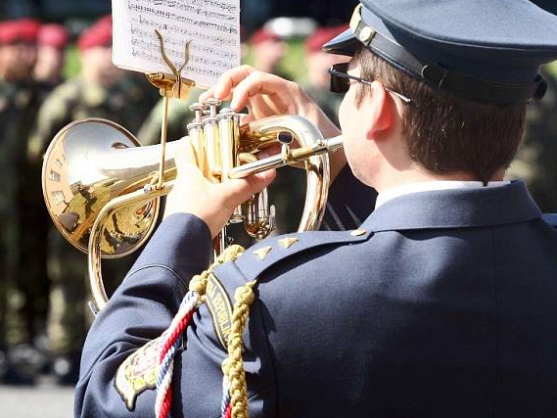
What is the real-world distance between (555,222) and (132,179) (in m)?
1.05

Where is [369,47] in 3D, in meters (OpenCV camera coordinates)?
(0.13, -0.22, 3.67)

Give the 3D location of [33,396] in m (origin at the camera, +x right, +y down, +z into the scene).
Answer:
(-1.26, 0.96, 13.59)

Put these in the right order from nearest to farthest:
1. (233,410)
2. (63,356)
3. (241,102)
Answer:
(233,410) < (241,102) < (63,356)

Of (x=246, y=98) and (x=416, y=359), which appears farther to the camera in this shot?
(x=246, y=98)

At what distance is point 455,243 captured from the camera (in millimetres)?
3585

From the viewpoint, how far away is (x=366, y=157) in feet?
12.0

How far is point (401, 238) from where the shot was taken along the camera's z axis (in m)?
3.60

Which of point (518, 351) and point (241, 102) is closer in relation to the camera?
point (518, 351)

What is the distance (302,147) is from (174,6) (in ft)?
0.98

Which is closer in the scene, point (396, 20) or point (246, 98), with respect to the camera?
point (396, 20)

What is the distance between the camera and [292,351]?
3467mm

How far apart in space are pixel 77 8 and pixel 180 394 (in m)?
30.8

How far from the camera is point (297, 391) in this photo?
3488 mm

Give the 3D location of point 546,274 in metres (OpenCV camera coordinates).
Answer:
(0.37, 0.09, 3.66)

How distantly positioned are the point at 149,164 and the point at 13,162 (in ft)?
33.6

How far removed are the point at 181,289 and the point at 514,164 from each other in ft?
41.2

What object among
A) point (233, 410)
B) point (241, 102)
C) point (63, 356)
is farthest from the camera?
point (63, 356)

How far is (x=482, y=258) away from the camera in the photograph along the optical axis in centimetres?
360

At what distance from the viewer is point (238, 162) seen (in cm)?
414

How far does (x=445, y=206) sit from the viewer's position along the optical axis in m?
3.60

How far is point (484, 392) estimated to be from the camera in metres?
3.56

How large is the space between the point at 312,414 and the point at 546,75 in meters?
12.9
